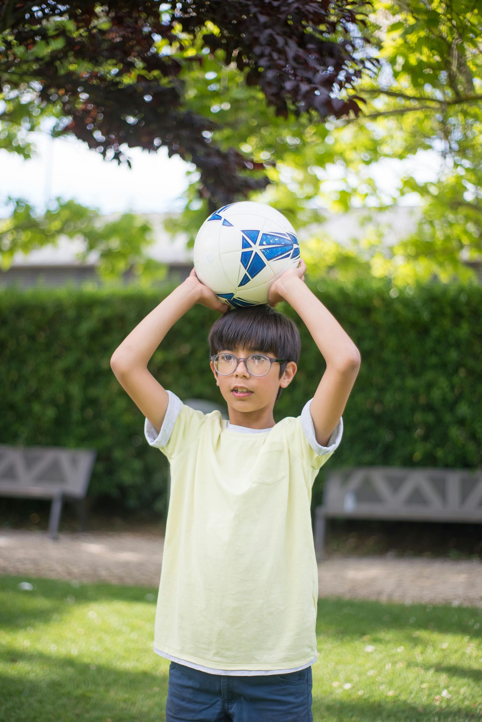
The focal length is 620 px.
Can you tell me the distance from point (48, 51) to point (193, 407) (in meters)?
3.79

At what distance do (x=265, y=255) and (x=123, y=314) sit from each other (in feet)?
19.3

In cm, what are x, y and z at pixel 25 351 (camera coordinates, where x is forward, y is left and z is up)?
(812, 284, 13)

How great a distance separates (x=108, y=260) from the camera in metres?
9.50

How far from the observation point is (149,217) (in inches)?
662

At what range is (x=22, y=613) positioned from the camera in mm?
4441

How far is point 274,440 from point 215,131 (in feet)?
8.64

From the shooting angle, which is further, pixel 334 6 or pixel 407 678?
pixel 407 678

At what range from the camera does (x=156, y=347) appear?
2117 mm

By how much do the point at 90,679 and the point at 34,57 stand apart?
3.74 meters

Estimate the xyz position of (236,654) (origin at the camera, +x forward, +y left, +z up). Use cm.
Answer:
(184, 1, -88)

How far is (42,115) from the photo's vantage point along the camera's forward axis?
5.00 meters

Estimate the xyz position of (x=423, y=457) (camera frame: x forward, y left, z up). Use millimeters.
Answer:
(6926, -2058, -1086)

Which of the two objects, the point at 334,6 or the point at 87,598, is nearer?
the point at 334,6

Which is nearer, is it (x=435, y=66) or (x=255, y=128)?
(x=435, y=66)

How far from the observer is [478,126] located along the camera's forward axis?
4.89 meters

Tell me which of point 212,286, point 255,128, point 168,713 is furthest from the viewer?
point 255,128

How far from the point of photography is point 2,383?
8.11 meters

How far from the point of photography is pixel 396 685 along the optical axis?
341 cm

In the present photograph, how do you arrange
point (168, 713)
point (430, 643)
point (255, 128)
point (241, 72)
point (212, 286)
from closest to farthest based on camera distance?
1. point (168, 713)
2. point (212, 286)
3. point (241, 72)
4. point (430, 643)
5. point (255, 128)

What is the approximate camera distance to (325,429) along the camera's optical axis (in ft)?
6.53

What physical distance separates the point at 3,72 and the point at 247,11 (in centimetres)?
145

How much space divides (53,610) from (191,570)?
3.15 m
